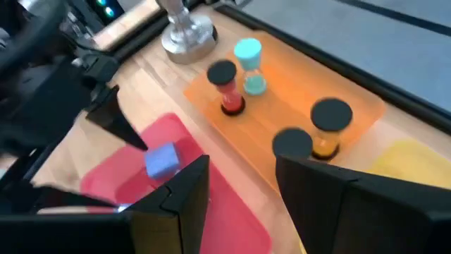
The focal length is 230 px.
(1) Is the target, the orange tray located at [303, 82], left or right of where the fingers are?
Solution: Right.
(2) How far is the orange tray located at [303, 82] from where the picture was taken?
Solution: 16.6 inches.
